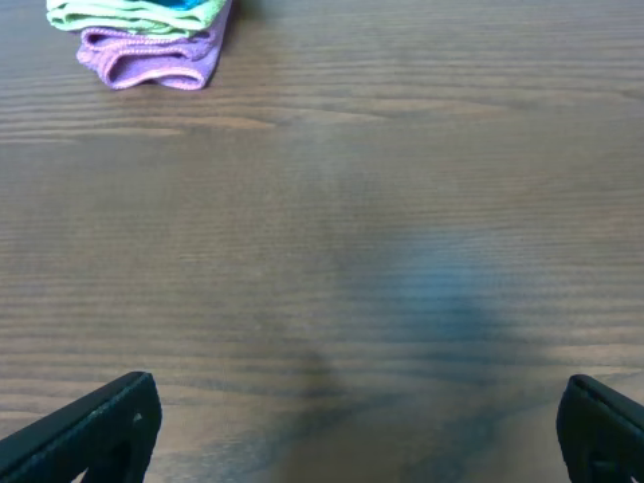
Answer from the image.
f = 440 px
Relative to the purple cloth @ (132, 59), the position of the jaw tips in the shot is lower.
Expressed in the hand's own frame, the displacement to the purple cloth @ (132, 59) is 6.4in to the left, 2.1in up and 10.6in forward.
